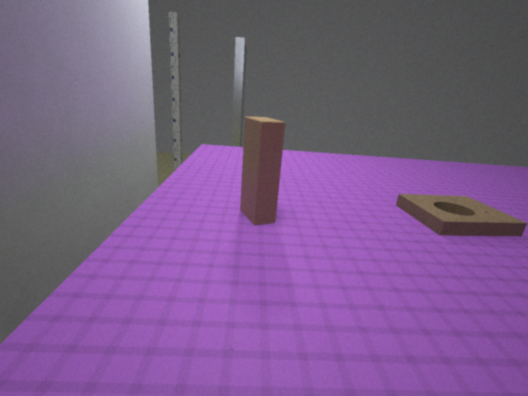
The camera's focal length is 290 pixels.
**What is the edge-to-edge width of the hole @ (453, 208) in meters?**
0.045 m

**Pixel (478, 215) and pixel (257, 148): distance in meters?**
0.275 m

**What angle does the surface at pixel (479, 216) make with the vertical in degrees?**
90°

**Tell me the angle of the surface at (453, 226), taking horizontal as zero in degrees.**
89°

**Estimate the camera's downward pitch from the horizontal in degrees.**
20°

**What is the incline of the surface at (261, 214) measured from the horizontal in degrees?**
90°

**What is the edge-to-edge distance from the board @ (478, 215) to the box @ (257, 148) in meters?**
0.183 m

